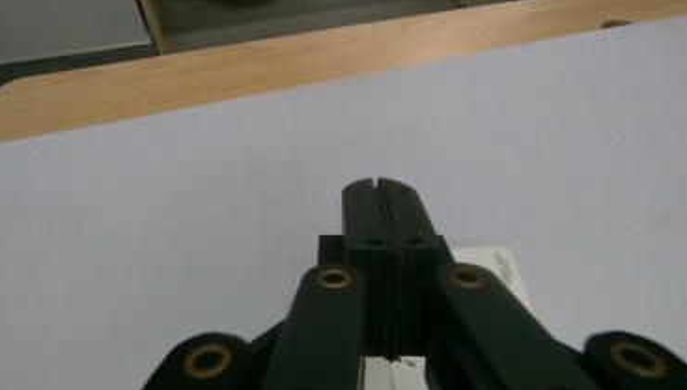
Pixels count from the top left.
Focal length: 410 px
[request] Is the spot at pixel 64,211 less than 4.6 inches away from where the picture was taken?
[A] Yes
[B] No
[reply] B
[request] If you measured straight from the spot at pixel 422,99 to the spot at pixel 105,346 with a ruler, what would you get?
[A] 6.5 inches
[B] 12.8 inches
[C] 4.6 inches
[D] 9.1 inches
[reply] D
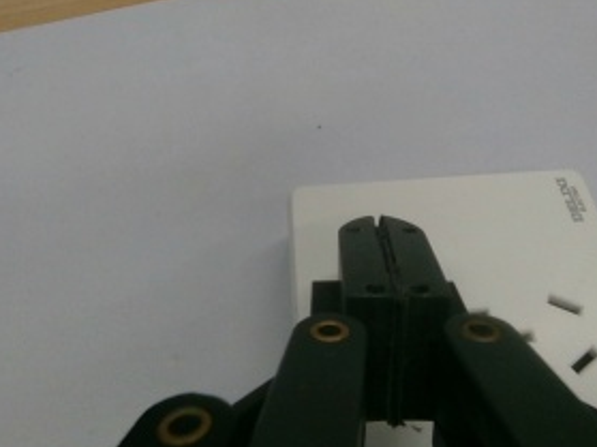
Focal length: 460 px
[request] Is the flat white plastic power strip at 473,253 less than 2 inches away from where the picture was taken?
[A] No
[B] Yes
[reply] A
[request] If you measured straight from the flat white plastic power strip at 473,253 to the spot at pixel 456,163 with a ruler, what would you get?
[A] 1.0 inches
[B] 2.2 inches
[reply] B
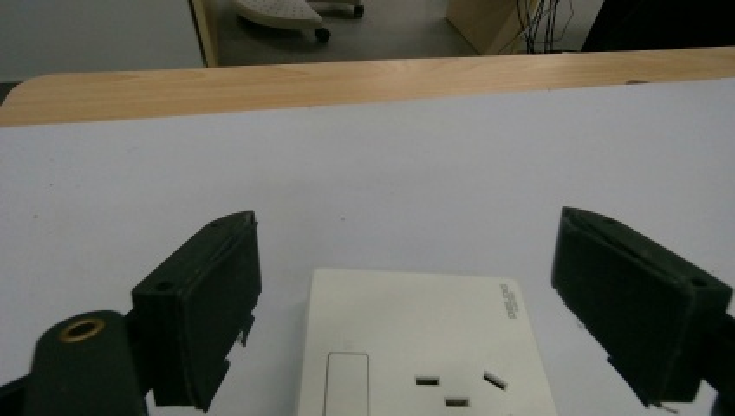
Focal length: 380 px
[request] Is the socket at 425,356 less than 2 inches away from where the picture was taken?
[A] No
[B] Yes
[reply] A
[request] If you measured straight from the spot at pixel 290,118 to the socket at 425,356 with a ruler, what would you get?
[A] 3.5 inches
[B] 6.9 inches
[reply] B
